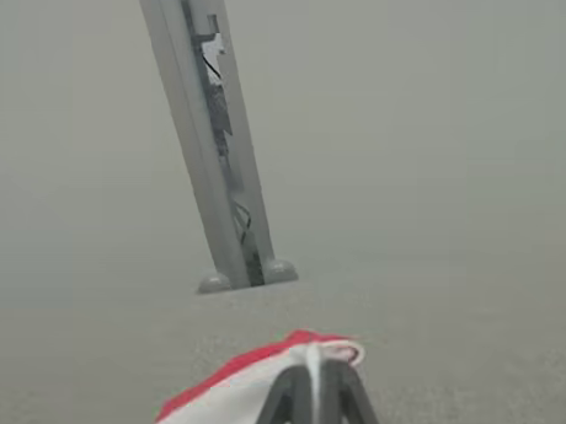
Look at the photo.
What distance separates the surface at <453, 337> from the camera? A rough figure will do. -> 300 millimeters
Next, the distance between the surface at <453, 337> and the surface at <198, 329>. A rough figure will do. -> 144 millimeters
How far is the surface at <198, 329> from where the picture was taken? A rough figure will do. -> 349 millimeters
